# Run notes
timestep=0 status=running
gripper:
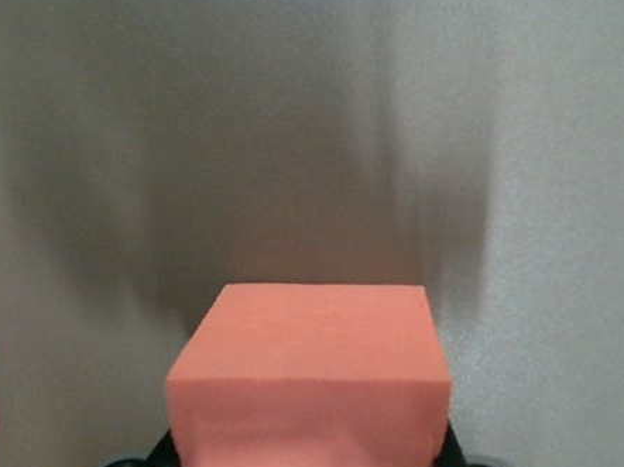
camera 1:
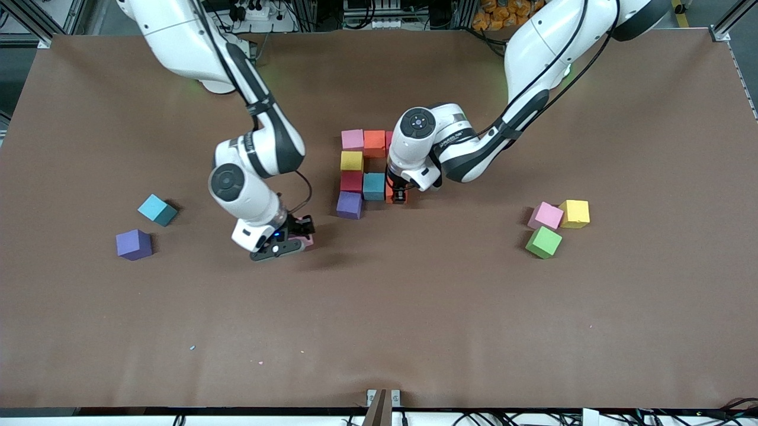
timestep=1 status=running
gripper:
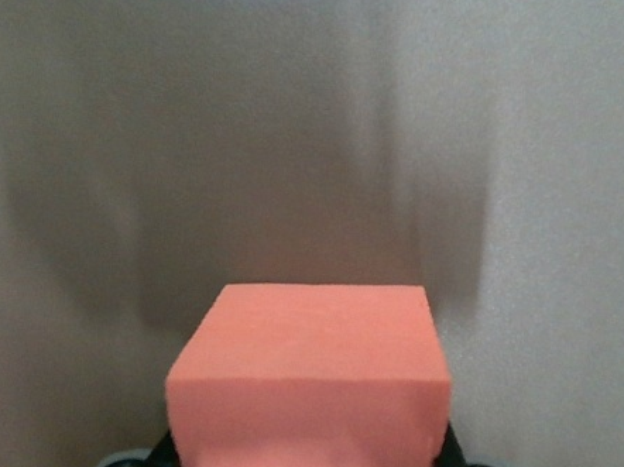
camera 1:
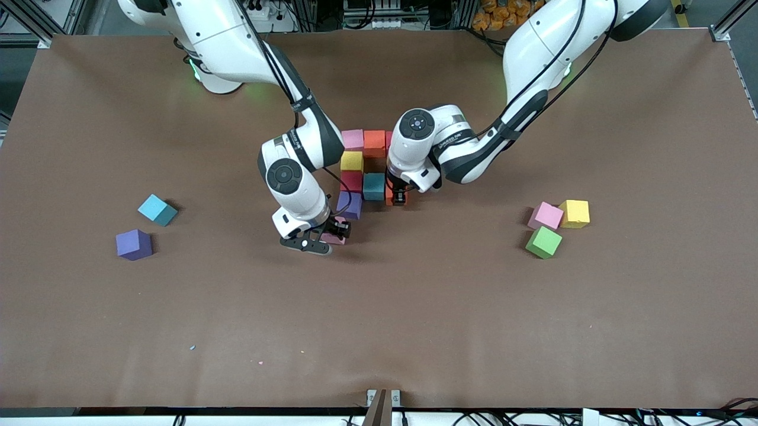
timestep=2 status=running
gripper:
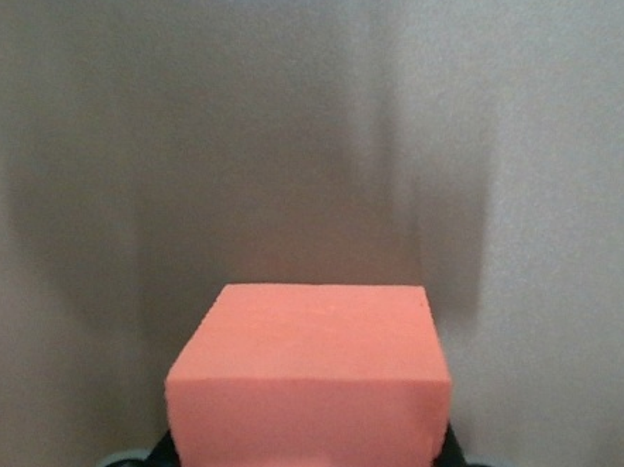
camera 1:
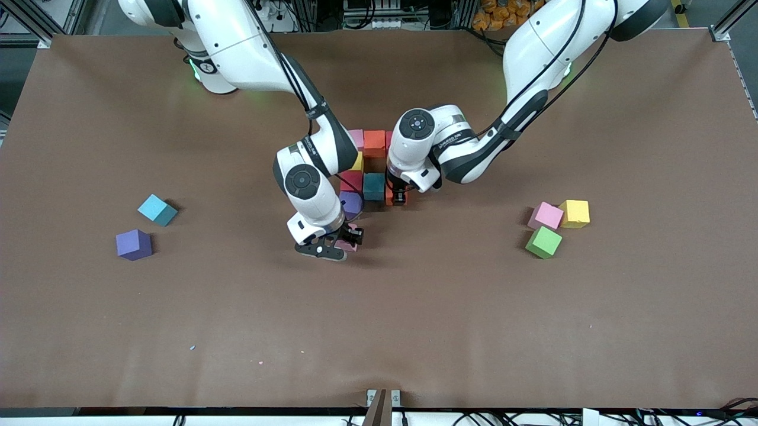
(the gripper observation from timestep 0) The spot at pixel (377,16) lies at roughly 150 mm from the camera.
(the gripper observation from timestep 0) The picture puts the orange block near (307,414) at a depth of 116 mm.
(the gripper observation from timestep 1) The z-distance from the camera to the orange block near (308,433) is 118 mm.
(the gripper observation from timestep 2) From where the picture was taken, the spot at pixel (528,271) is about 165 mm away.
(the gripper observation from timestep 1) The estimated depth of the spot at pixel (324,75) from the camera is 156 mm.
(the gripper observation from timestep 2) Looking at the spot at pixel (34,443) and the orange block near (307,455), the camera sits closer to the orange block near (307,455).
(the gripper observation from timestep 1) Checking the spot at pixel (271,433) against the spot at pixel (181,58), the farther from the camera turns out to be the spot at pixel (181,58).
